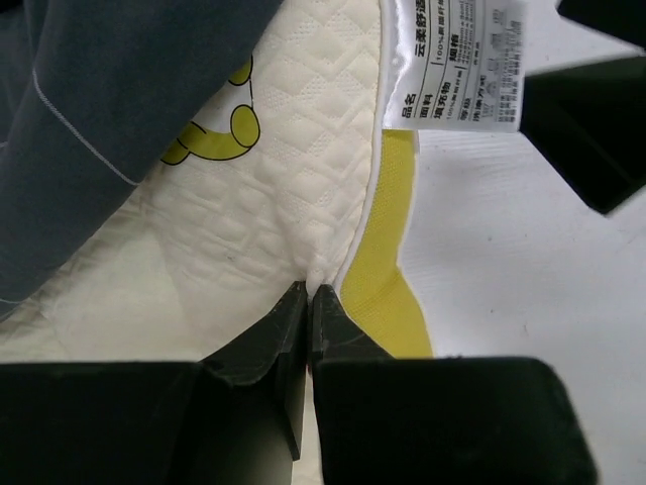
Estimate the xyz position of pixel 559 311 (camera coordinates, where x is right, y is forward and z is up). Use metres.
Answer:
(0.209, 0.350, -0.057)

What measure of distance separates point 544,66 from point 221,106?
327 millimetres

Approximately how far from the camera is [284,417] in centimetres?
7.7

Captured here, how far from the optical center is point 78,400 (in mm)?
32

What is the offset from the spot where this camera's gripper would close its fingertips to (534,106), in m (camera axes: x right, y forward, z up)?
(0.099, 0.026, 0.080)

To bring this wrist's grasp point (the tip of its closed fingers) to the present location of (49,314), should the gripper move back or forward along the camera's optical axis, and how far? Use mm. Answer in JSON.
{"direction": "forward", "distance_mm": 84}

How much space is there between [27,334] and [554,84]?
1.023 feet

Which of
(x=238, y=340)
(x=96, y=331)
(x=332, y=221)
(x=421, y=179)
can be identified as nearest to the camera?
(x=238, y=340)

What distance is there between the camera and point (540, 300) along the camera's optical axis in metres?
0.349

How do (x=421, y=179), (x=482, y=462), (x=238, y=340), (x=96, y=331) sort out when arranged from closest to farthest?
(x=482, y=462) < (x=238, y=340) < (x=96, y=331) < (x=421, y=179)

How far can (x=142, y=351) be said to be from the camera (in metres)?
0.223

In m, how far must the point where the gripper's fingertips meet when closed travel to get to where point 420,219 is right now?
0.219

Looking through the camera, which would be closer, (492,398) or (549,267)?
(492,398)

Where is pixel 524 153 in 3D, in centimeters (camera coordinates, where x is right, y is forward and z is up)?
(17.6, 34.8, 8.4)

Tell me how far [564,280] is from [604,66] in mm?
246

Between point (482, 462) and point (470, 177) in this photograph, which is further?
point (470, 177)

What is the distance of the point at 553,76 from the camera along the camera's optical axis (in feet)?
0.533

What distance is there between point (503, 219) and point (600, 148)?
189mm

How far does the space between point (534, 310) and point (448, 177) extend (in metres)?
0.141

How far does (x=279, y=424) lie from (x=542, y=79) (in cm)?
17.2

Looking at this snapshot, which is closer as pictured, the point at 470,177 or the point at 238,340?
the point at 238,340

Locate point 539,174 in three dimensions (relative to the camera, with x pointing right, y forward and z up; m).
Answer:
(0.190, 0.349, 0.066)

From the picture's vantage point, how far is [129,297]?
0.725 feet

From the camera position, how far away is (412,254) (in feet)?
1.132

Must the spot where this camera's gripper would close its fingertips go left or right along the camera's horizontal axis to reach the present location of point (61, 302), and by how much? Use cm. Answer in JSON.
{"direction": "left", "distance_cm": 14.9}

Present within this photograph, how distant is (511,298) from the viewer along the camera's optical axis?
1.143 ft

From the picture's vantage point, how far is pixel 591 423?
1.152ft
